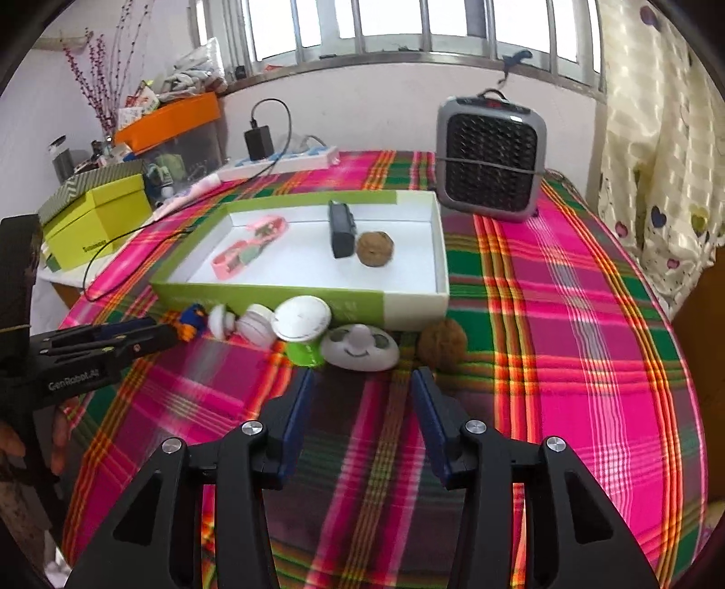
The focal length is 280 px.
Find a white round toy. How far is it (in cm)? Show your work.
Location: (363, 348)
Opposite edges: (321, 342), (399, 353)
Size in pixels = sqrt((399 - 321)^2 + (353 - 342)^2) = 79 px
Physical size: about 4.4 cm
Distance = focal length * physical size / size in pixels = 280 * 4.4 / 79 = 15.6 cm
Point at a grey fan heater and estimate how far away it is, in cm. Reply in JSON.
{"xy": [492, 142], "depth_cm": 21.6}
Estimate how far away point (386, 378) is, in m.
0.16
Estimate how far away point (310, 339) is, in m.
0.14
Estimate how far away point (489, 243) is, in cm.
24.3
